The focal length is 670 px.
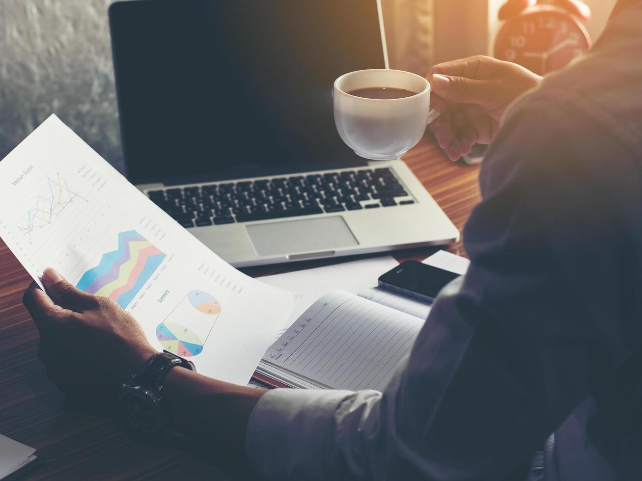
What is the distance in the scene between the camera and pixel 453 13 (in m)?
1.48

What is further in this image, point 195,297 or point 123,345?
point 195,297

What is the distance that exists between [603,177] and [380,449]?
0.87 ft

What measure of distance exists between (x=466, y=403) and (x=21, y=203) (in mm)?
511

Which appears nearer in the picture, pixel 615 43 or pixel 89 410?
pixel 615 43

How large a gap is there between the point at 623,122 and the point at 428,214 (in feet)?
2.18

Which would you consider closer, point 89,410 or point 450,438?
point 450,438

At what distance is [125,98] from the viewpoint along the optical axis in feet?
3.63

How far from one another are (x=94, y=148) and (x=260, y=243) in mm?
943

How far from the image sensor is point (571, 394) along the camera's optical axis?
441mm

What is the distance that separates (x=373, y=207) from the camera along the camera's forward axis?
1.06 metres

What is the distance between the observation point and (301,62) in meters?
1.16

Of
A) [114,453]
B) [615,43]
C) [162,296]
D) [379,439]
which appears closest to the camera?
[615,43]

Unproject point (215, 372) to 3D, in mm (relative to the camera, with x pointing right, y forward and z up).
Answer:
(-113, 725, -142)

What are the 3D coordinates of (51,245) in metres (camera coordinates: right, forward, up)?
(-0.28, 0.72, -0.01)

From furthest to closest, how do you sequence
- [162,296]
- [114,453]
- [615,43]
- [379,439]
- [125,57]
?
[125,57] > [162,296] > [114,453] > [379,439] > [615,43]

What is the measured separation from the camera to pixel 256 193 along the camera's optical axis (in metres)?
1.08

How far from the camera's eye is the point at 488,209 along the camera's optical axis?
420 mm

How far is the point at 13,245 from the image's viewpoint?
682 mm

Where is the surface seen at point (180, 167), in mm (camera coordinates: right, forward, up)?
(-238, 1144, 124)

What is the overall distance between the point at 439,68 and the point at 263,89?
38 cm

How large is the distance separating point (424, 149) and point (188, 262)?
638mm

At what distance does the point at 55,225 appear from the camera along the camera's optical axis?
0.73m
